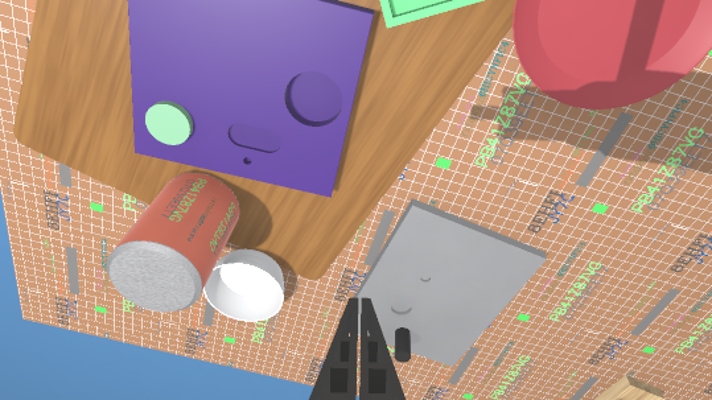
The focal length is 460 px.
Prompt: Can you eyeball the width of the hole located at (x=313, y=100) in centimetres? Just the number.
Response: 5

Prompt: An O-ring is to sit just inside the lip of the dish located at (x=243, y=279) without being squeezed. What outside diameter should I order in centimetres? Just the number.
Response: 8

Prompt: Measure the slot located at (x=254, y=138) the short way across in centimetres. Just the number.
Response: 2

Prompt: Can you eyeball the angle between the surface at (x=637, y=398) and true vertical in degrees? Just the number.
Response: 90

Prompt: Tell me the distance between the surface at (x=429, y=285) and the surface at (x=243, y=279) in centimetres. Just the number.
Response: 20

